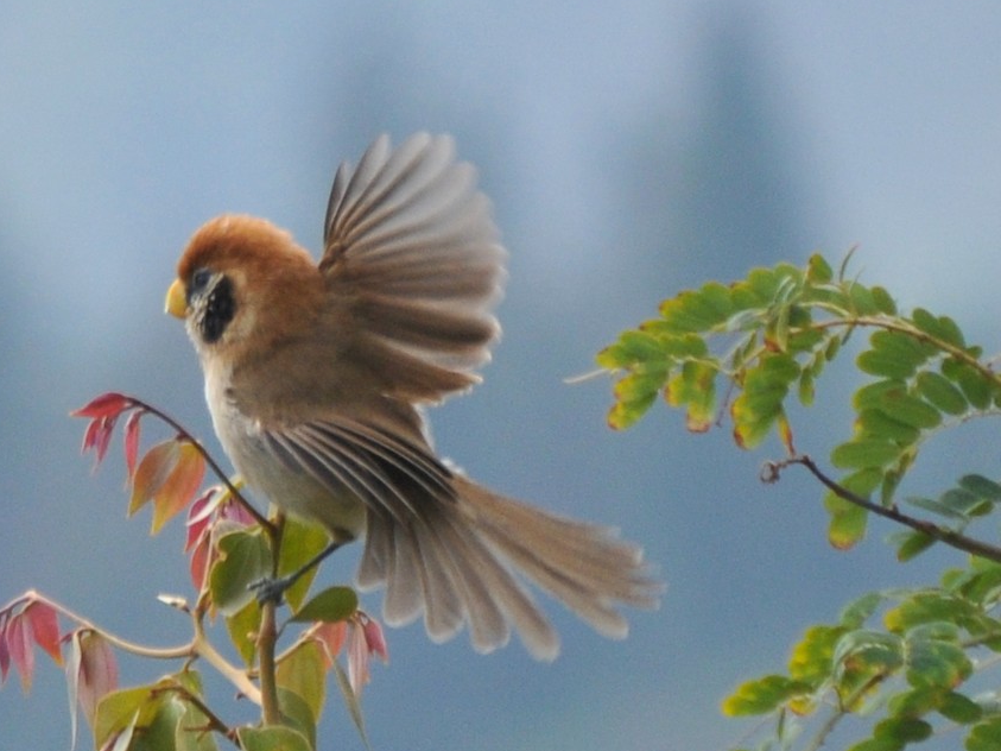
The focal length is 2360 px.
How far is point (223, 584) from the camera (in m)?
0.68
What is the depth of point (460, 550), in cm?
68.6
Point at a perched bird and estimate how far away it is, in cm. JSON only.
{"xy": [374, 389], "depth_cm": 73.0}
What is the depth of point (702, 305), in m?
0.69
